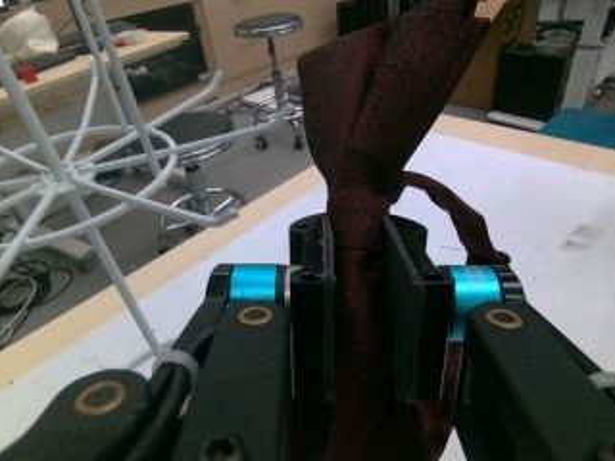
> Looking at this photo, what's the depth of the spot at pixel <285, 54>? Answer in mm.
approximately 3067 mm
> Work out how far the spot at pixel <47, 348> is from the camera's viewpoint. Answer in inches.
approximately 16.0 in
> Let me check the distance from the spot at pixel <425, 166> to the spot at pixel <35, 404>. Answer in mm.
approximately 495 mm
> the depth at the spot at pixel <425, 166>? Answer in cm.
approximately 56.2 cm
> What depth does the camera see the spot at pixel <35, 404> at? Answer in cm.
approximately 33.2 cm
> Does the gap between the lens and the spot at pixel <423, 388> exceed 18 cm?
no
